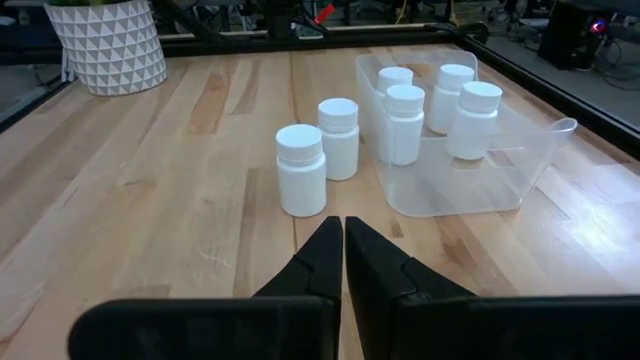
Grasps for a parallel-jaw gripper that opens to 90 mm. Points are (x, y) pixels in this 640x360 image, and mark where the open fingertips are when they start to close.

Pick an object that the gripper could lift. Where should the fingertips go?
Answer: [[264, 169], [337, 165]]

